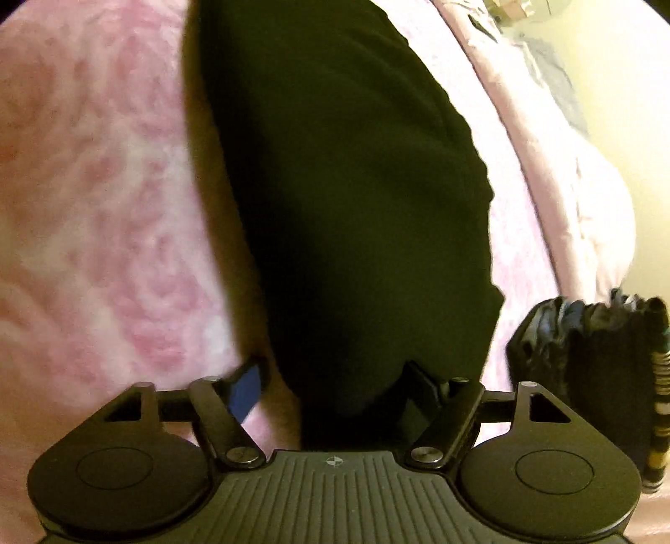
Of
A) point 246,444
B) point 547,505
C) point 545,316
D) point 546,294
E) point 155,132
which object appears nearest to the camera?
point 547,505

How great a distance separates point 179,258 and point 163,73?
12.0 cm

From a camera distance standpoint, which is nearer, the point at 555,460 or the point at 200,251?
the point at 555,460

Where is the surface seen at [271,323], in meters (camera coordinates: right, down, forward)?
(-0.034, 0.016, 0.156)

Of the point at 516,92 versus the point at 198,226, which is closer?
the point at 198,226

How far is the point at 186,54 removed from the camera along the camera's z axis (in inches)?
5.57

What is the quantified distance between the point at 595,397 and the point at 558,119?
100.2cm

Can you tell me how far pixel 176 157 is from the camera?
0.137 m

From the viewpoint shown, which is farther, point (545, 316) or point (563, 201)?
point (563, 201)

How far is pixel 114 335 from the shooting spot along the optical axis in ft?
0.353

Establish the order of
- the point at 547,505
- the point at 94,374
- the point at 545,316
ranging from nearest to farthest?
the point at 547,505 < the point at 94,374 < the point at 545,316

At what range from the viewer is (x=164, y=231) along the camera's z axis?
130 millimetres

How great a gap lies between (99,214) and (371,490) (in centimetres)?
14.8

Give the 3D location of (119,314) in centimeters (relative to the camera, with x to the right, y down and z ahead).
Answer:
(-9.5, 1.0, 11.1)

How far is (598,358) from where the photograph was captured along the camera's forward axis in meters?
0.295

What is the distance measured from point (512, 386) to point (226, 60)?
46.3 centimetres

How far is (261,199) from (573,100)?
1.849 meters

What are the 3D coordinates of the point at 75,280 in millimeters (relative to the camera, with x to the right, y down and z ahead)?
(-113, -5, 99)

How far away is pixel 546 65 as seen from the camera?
1.035 metres

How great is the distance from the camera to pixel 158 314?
0.123m

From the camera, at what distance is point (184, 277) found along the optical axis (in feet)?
0.438

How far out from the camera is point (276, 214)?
0.139 m

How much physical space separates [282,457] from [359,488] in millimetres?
18
